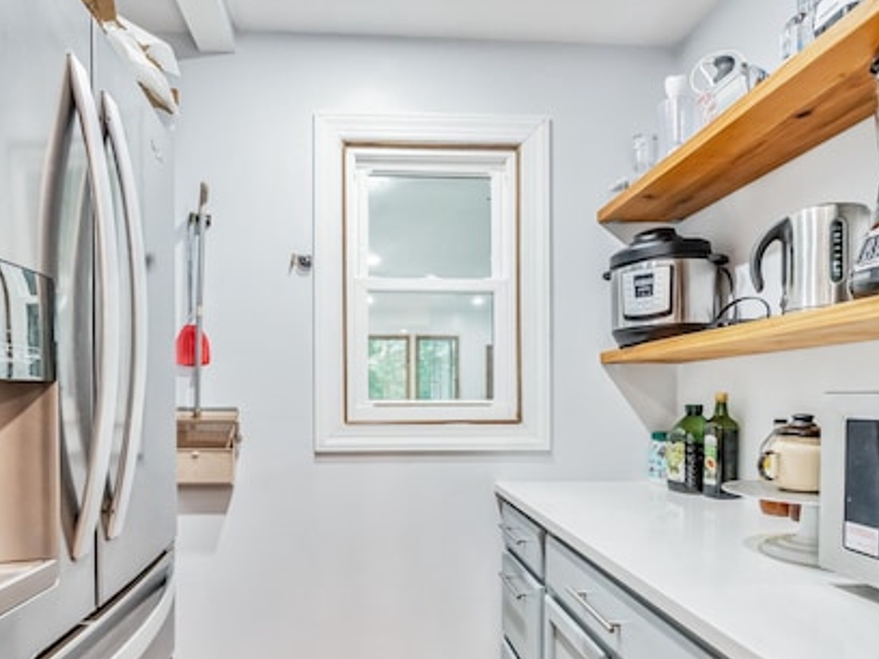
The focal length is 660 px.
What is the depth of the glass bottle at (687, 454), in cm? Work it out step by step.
Edges: (687, 404), (683, 492)
Actual size ≈ 27.5 cm
Size in the image = √((687 − 683)² + (492 − 404)²) = 88 px
Distance from the camera = focal length × actual size ÷ size in the image = 660 × 27.5 ÷ 88 = 206.2 cm
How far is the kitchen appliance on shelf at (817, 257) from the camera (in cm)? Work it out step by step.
Edges: (750, 257), (856, 257)
Actual size ≈ 21.2 cm
Size in the image = 856 − 750 = 106 px
Distance from the camera = focal length × actual size ÷ size in the image = 660 × 21.2 ÷ 106 = 132.0 cm
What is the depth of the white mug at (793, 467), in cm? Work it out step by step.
Edges: (760, 464), (819, 464)
Actual size ≈ 11.9 cm
Size in the image = 819 − 760 = 59 px
Distance from the camera = focal length × actual size ÷ size in the image = 660 × 11.9 ÷ 59 = 133.1 cm
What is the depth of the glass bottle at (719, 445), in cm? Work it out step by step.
Edges: (722, 392), (720, 498)
Actual size ≈ 30.8 cm
Size in the image = √((722 − 720)² + (498 − 392)²) = 106 px
Distance from the camera = focal length × actual size ÷ size in the image = 660 × 30.8 ÷ 106 = 191.8 cm
